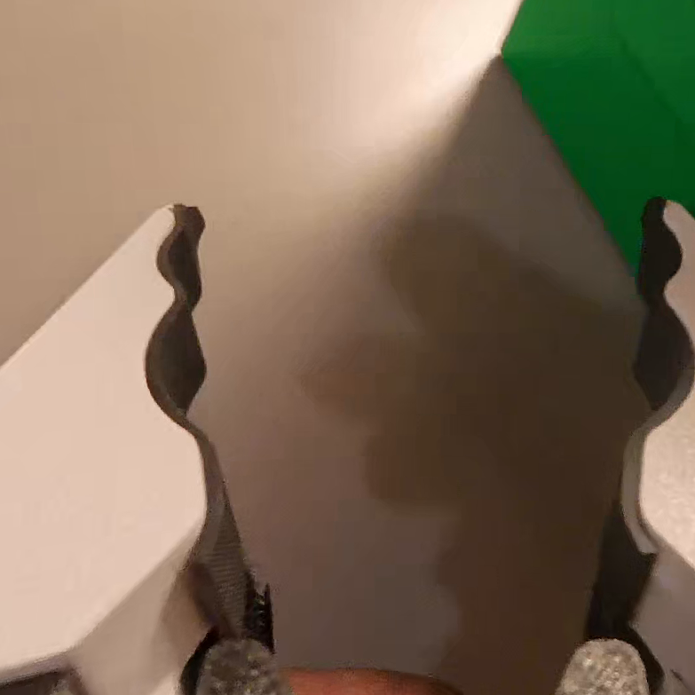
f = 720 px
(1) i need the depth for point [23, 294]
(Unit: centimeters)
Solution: Maybe 17.5 centimetres.
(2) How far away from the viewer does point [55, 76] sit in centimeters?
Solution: Close to 19.1 centimetres.
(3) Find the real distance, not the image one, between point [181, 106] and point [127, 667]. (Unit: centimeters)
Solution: About 15.9 centimetres.
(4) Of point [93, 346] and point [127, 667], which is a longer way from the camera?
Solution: Point [93, 346] is further away.
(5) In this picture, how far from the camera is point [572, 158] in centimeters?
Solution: Looks like 21.0 centimetres.
